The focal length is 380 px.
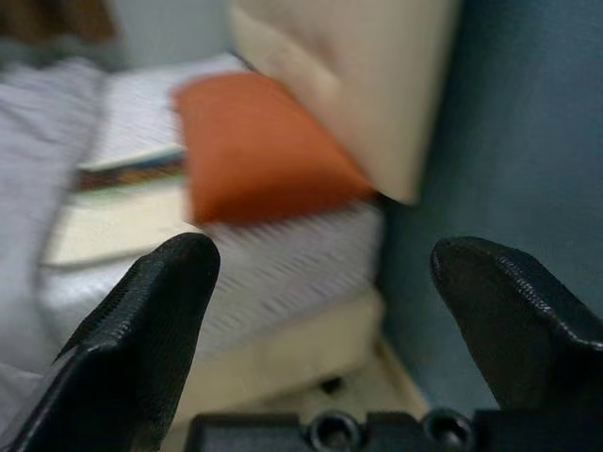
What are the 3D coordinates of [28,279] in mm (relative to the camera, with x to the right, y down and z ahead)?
(-341, 70, 478)

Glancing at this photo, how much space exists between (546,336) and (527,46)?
421 mm

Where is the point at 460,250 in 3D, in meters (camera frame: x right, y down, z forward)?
(0.038, 0.006, 0.091)

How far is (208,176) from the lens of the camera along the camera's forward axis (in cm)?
48.0

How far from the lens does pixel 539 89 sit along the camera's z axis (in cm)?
38.5

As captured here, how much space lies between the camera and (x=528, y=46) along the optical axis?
15.17 inches

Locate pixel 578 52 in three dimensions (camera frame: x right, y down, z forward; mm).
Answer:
(249, -154, 346)

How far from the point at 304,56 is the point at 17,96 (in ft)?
2.306

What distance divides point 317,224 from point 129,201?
0.298 meters

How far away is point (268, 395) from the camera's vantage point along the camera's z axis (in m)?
0.724

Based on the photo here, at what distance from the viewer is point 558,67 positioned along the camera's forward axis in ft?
1.194

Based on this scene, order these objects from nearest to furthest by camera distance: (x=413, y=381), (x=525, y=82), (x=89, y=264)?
(x=525, y=82) < (x=89, y=264) < (x=413, y=381)

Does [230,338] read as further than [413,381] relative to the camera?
No

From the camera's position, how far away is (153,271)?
0.074m

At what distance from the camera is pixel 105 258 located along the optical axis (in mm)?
505

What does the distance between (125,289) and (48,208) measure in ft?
2.073

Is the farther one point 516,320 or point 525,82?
point 525,82

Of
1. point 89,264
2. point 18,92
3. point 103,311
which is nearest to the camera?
point 103,311

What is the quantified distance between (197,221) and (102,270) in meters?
0.149

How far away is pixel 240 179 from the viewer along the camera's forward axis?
471 mm

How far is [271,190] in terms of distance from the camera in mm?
476

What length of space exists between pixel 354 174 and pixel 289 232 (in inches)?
4.73
